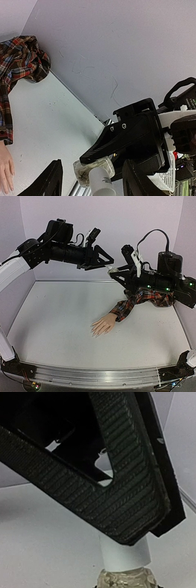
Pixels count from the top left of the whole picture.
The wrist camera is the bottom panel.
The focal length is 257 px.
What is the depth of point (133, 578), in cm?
8.2
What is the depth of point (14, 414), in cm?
8.1
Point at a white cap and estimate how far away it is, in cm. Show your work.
Location: (125, 555)
Endpoints: (101, 552), (149, 552)
Span in the image = 149 - 101 = 48 px
Real span: about 1.6 cm
Depth = focal length * real span / span in the image = 257 * 1.6 / 48 = 8.6 cm
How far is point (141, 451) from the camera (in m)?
0.06
